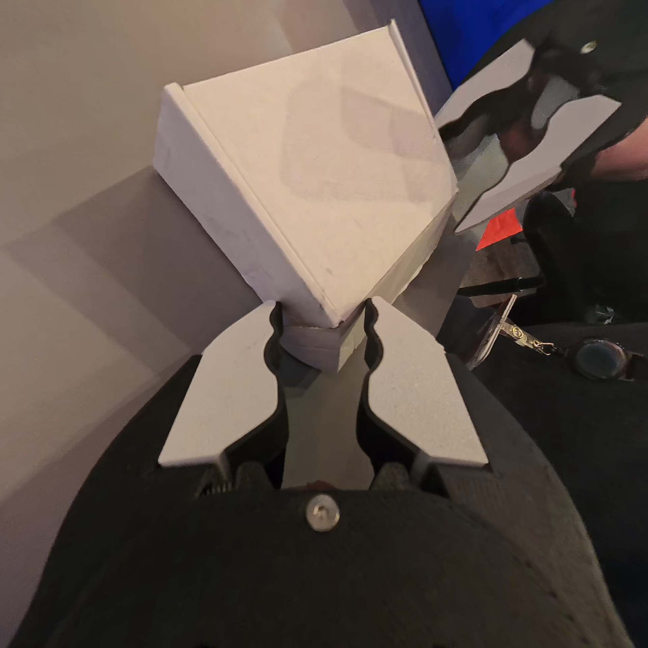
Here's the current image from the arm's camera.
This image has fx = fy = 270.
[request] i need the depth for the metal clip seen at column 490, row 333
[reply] Maybe 0.210 meters.
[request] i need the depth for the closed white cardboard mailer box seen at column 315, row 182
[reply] Maybe 0.120 meters.
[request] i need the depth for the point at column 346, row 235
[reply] Maybe 0.128 meters.
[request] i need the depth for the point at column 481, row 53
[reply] Maybe 0.272 meters.
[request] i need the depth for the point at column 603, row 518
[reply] Maybe 0.173 meters.
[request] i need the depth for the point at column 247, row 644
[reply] Maybe 0.036 meters.
